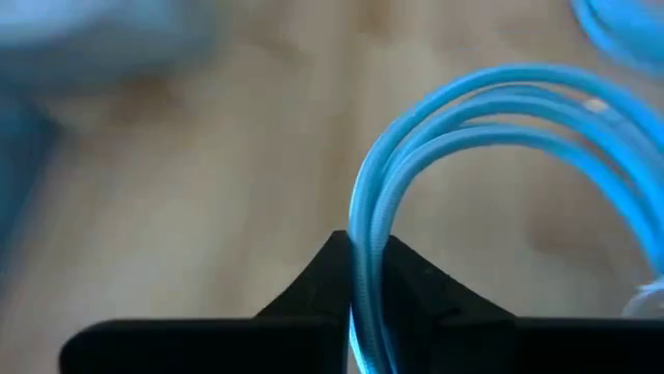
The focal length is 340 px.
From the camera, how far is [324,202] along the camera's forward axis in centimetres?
17.5

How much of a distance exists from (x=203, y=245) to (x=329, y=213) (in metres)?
0.07

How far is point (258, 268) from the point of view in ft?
0.55

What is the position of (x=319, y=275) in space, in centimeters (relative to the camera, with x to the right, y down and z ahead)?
(-0.4, 1.9, 7.5)

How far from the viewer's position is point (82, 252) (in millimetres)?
185

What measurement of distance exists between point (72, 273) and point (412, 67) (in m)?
0.23

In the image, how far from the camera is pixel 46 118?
0.23 m

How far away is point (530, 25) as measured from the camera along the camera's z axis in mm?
199

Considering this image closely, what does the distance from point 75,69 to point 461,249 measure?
28.2 cm

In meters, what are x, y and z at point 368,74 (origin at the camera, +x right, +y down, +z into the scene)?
(0.020, -0.071, 0.203)

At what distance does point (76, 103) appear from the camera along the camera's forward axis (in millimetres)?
230

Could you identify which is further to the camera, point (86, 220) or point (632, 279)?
point (86, 220)

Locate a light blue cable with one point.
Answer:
(446,135)

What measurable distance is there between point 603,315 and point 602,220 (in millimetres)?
42

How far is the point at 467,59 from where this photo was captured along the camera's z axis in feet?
0.65

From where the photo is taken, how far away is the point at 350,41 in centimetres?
21.5

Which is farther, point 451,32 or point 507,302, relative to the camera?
point 451,32

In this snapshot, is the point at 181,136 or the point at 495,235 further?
the point at 181,136
